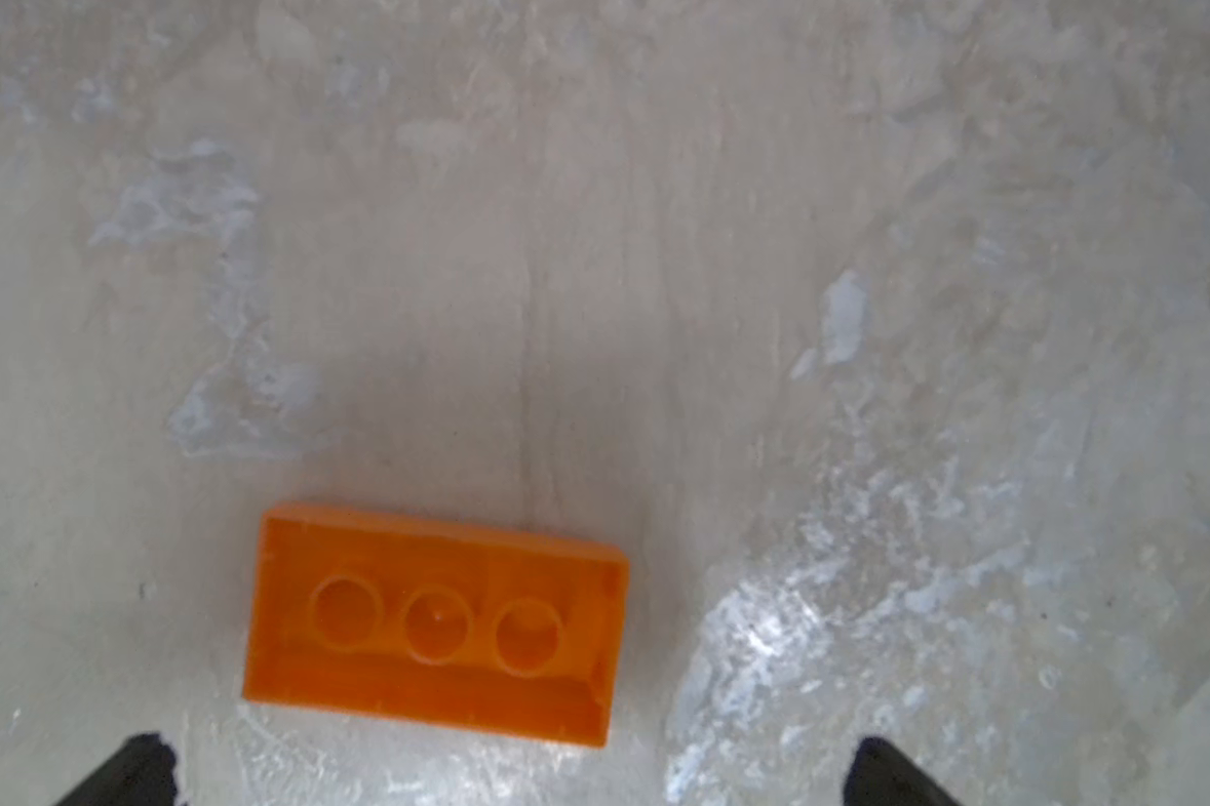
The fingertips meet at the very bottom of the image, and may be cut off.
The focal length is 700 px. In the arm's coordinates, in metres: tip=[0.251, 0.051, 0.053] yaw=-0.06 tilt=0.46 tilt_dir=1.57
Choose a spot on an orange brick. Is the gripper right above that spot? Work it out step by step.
Orange brick: pixel (429, 621)
Spot straight below the gripper: (506, 710)
Error right in the picture ≈ -0.014 m
Error up in the picture ≈ 0.014 m
Picture right, in the arm's axes = (cos(yaw), sin(yaw)) = (cos(-0.06), sin(-0.06)) = (0.998, -0.060)
Picture up, in the arm's axes = (-sin(yaw), cos(yaw)) = (0.060, 0.998)
Move = error right × picture right + error up × picture up = -0.014 × (0.998, -0.060) + 0.014 × (0.060, 0.998) = (-0.013, 0.015) m
Goal = tip + move = (0.251, 0.051) + (-0.013, 0.015) = (0.238, 0.066) m
Length of the move = √((-0.013)² + 0.015²) = 0.01985 m
Lined up (within 0.02 m)? 0.01985 < 0.02, so yes
